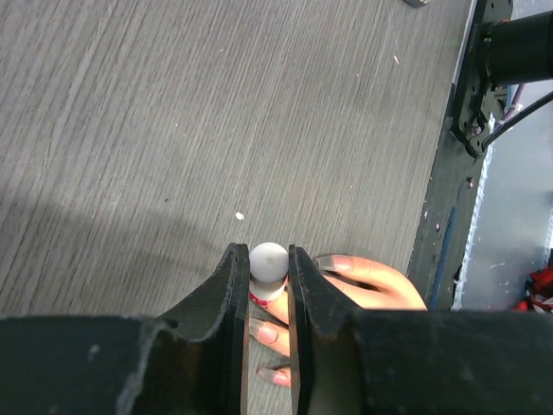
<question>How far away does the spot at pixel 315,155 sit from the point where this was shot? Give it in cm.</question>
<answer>Around 23.1cm</answer>
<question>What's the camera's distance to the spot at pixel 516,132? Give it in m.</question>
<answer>Around 0.503m</answer>
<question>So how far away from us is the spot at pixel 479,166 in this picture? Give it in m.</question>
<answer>Around 0.411m</answer>
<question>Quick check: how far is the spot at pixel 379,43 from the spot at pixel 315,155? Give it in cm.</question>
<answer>Around 10.9cm</answer>
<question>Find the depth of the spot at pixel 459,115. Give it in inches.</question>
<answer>Around 13.9in</answer>
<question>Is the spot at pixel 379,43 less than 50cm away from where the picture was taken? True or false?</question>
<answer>True</answer>
